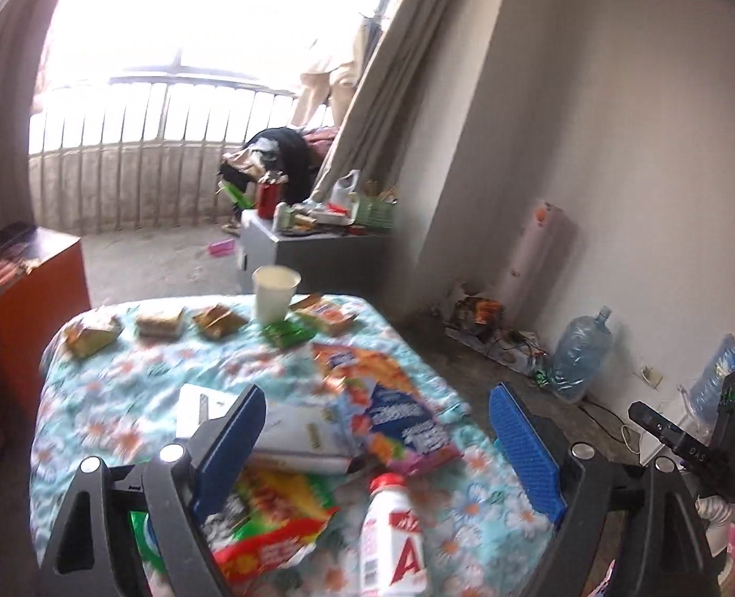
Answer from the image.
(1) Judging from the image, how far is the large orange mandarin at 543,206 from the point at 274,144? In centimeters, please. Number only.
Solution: Can't see any large orange mandarin
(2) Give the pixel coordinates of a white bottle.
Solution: 395,562
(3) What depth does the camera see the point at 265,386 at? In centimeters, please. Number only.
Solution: 39.3
